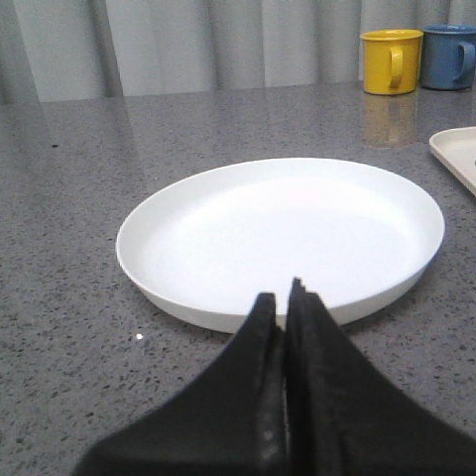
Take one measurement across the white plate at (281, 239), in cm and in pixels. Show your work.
Real size ≈ 17.1 cm
Opposite edges: (116, 256), (445, 231)
Size in pixels = √((445 - 116)² + (256 - 231)²) = 330 px
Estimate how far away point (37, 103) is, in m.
0.679
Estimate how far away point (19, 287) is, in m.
0.271
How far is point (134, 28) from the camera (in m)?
0.651
